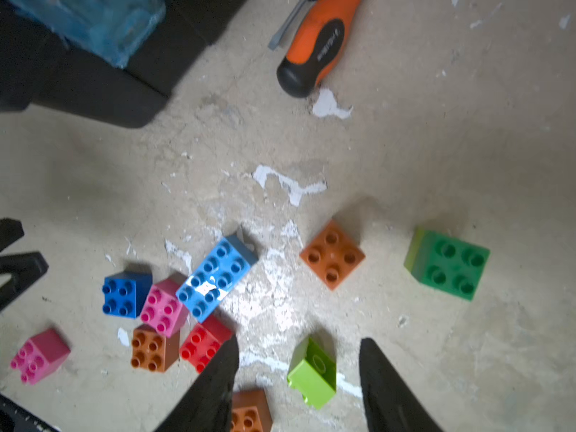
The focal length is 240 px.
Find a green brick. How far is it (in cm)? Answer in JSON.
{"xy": [448, 263], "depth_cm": 14.8}
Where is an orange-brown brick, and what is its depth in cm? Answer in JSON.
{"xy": [332, 253], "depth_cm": 15.9}
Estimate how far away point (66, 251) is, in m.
0.24
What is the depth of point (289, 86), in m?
0.17
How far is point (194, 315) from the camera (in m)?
0.20
